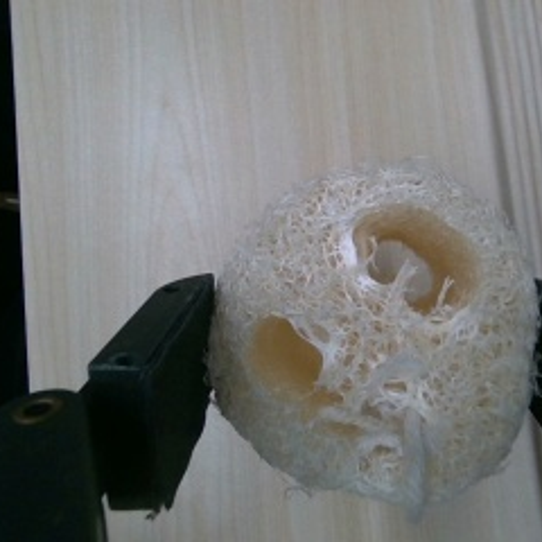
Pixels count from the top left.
true width of the pale loofah sponge located at (376,328): 5.6 centimetres
the pale loofah sponge located at (376,328) distance from viewpoint: 7.9 centimetres
